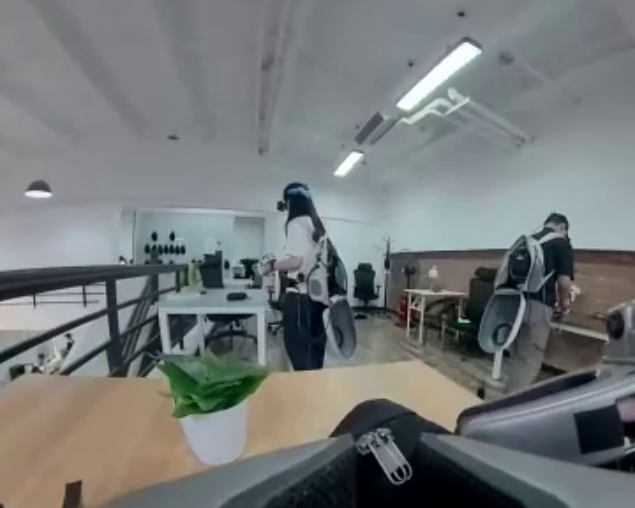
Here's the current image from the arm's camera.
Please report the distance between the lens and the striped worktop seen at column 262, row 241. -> not in view
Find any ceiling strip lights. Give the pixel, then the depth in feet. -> column 438, row 73, 6.9 feet
